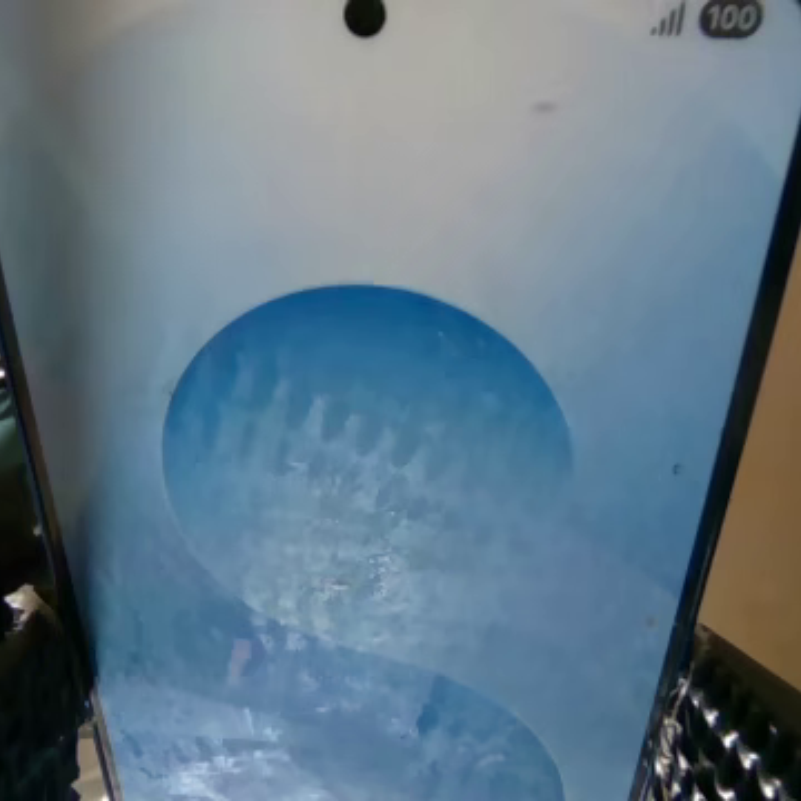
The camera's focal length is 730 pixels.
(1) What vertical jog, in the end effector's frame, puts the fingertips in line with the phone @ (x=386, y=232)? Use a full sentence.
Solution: In the eye-in-hand camera, the up/down gap between the gripper's aim and the phone @ (x=386, y=232) is 0.057 m up.
